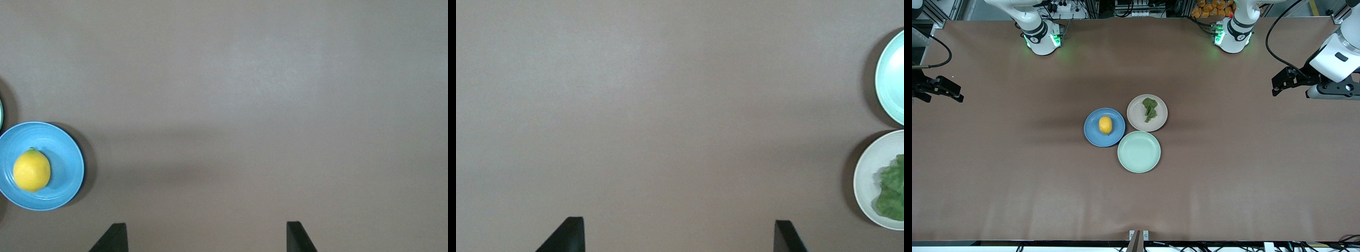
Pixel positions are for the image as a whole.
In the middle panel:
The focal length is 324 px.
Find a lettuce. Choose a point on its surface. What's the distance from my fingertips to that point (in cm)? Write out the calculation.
Where the fingertips would meet: pixel (679, 236), depth ≈ 16.4 cm
Lettuce: pixel (894, 189), depth ≈ 59.5 cm
Forward = object depth - fingertip depth = 59.5 - 16.4 = 43.1 cm
Right of the fingertips ≈ 37.1 cm
Down from the fingertips ≈ 7.7 cm
Straight-line distance = √(forward² + right² + down²) = √(43.1² + 37.1² + 7.7²) = 57.4 cm
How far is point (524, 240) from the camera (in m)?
0.65
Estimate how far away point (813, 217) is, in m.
0.64
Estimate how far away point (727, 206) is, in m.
0.64
